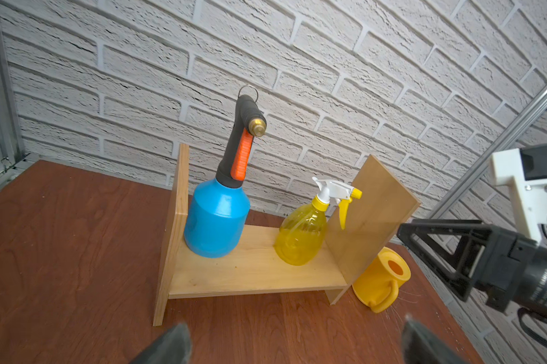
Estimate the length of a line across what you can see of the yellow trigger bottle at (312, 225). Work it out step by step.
Actual span ≈ 18.2 cm
Edges: (288, 263), (342, 182)
Span in pixels = sqrt((342 - 288)^2 + (263 - 182)^2) = 97 px
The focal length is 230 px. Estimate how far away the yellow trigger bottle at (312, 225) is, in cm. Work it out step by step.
Depth = focal length * actual span / span in pixels = 230 * 18.2 / 97 = 43.2 cm
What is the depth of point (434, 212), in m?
0.866
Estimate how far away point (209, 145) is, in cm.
57.3
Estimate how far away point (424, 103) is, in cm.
61.1
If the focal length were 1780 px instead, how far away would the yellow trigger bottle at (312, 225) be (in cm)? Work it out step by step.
Depth = focal length * actual span / span in pixels = 1780 * 18.2 / 97 = 334.0 cm
